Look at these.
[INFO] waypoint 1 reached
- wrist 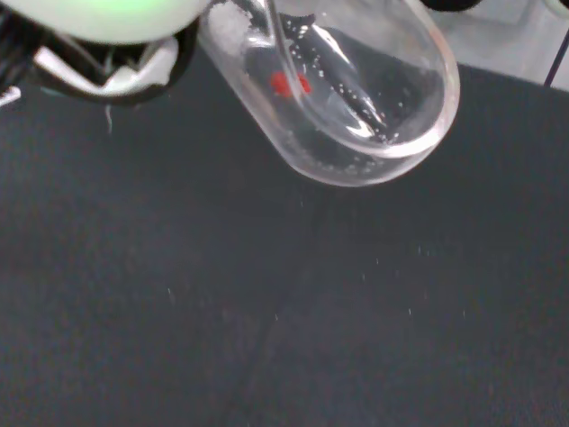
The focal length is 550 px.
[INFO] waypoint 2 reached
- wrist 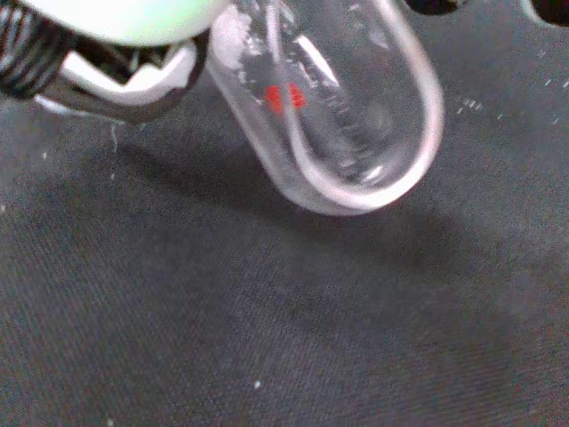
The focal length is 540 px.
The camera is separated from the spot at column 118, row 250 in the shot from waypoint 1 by 37.1 cm.
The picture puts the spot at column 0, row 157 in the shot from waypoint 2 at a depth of 13.7 cm.
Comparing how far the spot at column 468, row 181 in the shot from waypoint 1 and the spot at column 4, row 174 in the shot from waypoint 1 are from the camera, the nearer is the spot at column 4, row 174 in the shot from waypoint 1.
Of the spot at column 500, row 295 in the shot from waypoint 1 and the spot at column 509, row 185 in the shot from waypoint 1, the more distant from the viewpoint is the spot at column 509, row 185 in the shot from waypoint 1.
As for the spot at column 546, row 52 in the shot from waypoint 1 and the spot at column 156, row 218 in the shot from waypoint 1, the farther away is the spot at column 546, row 52 in the shot from waypoint 1.
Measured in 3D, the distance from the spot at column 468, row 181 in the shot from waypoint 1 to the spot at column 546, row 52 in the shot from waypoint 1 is 65.7 cm.
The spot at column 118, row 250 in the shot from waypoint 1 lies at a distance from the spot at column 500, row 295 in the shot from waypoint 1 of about 26.8 cm.
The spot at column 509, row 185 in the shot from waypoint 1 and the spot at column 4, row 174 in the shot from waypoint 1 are 43.5 cm apart.
